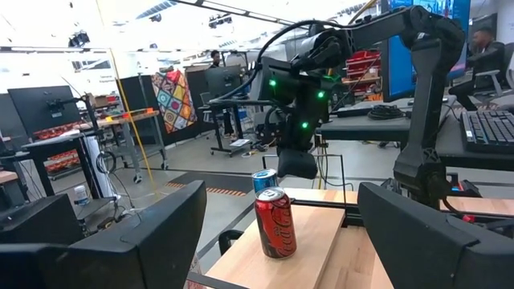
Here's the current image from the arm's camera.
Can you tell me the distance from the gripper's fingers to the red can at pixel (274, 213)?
36 centimetres

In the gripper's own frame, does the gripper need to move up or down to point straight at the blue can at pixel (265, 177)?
down

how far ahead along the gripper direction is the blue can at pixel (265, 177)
39 centimetres

